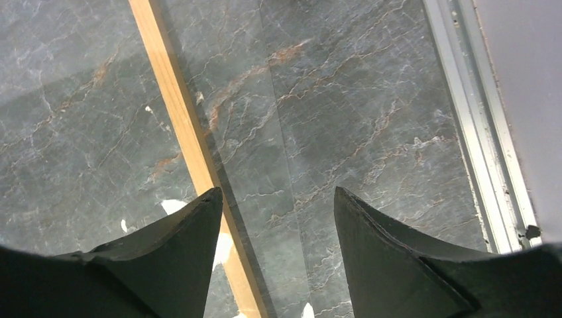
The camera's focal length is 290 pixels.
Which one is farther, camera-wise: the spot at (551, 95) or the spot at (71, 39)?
the spot at (71, 39)

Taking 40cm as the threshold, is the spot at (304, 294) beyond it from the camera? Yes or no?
no

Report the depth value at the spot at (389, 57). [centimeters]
21.4cm

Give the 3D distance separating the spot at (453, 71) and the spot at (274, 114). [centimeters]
14.1cm

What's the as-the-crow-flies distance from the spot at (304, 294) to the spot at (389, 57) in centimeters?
19.9cm

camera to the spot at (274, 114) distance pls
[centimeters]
23.0cm

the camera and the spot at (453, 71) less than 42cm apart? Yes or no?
yes

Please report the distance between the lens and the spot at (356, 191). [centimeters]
22.4cm

